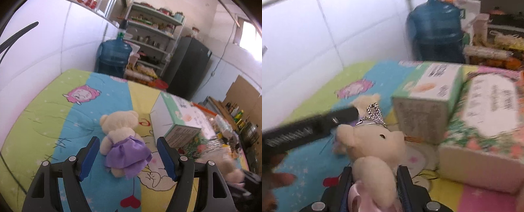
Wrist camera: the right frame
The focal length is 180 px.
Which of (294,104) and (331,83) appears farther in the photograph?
(331,83)

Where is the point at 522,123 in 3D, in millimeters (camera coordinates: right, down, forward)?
(120, 12, 136)

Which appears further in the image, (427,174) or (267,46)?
(267,46)

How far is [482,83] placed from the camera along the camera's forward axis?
0.195 meters

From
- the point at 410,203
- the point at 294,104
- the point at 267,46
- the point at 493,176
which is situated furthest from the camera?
the point at 294,104

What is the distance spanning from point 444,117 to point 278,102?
36.9cm

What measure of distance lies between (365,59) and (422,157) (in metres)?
0.508

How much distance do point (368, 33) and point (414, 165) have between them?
56.1cm

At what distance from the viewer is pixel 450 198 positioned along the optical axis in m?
0.152

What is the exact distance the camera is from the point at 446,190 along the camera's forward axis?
6.31 inches

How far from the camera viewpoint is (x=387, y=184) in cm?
8.6

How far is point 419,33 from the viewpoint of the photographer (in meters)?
0.926

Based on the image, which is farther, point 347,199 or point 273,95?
point 273,95

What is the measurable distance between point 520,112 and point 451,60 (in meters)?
0.859

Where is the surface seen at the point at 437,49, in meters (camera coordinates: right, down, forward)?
(0.244, -0.306, 0.930)

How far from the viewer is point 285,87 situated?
378 mm

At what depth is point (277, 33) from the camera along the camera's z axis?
33.9 centimetres

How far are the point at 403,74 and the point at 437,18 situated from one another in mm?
612

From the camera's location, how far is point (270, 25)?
318 millimetres

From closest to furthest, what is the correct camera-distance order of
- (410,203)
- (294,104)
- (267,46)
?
1. (410,203)
2. (267,46)
3. (294,104)

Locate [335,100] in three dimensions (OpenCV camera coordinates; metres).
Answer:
(-0.120, -0.012, 0.367)

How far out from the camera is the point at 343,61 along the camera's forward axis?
0.542m

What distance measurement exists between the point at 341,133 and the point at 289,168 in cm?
17.7
